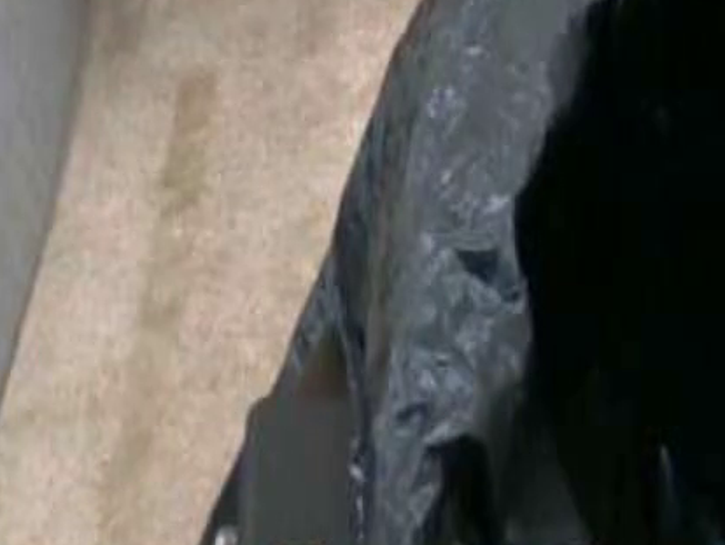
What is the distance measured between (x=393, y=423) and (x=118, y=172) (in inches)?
31.21

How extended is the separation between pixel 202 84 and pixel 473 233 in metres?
0.832

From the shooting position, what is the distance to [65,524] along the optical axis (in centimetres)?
60.2

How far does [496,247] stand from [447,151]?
0.013 metres

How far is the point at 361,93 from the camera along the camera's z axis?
833mm

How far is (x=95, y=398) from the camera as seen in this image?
0.671 m

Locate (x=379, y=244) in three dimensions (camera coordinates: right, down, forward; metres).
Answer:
(0.002, -0.003, 0.122)

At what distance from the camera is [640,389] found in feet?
0.717

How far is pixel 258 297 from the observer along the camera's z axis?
0.701 m

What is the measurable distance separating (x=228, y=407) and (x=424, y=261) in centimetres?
54.5

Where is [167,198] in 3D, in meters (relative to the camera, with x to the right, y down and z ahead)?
(-0.184, -0.050, 0.805)

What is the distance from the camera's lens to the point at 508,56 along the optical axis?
0.403 feet

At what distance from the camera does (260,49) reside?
92.1 cm

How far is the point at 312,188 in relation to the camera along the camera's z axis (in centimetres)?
76.9

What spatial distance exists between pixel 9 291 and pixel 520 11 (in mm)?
682

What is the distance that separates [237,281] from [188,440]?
5.09 inches

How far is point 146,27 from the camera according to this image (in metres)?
1.004

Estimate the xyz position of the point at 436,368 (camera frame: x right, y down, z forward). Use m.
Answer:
(0.009, 0.009, 0.101)
